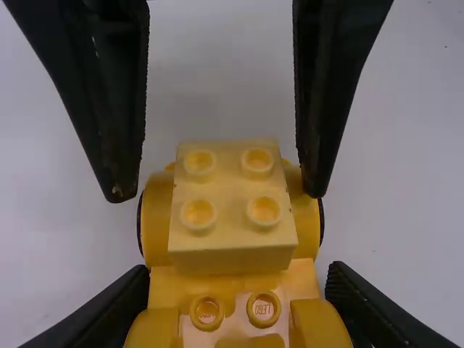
what correction lines the end effector up with the yellow block at 233,224? horizontal and vertical
Answer:
0.2 cm to the left and 3.1 cm up
Where along the depth axis is the yellow block at 233,224, counting from the camera?
Answer:
7.1 cm
